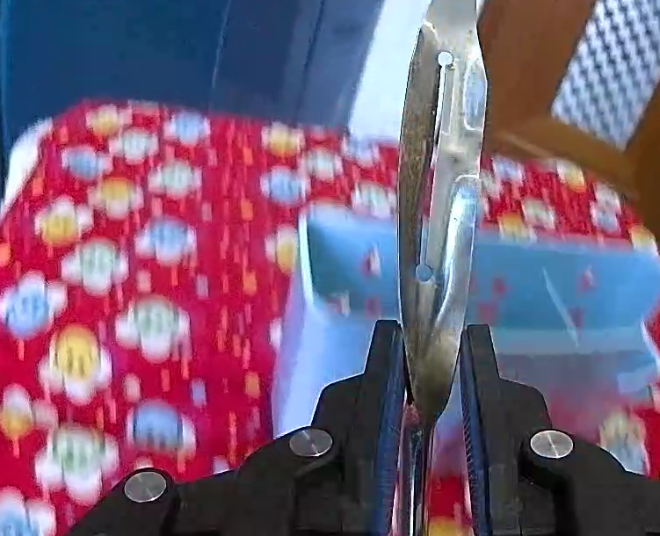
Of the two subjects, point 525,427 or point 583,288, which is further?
point 583,288

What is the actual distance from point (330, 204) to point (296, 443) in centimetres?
34.1

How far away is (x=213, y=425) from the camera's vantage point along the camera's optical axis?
0.275 meters

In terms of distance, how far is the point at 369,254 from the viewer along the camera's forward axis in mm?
237

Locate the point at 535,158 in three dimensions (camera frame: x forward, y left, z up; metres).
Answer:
(1.535, -0.618, 0.327)

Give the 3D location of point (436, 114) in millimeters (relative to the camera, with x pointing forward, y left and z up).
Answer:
(122, -24, 36)

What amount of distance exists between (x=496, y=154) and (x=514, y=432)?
1611mm

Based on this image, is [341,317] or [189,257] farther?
[189,257]

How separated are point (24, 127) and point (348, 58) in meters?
1.064

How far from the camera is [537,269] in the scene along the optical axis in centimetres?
25.5

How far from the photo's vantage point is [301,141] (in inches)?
19.01

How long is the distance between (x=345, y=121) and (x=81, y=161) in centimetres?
142.7

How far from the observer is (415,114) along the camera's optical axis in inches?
4.92

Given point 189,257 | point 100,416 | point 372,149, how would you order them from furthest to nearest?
point 372,149 > point 189,257 > point 100,416

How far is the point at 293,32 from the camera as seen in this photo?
3.753ft

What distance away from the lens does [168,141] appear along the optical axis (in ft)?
1.425

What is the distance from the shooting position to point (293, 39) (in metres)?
1.159
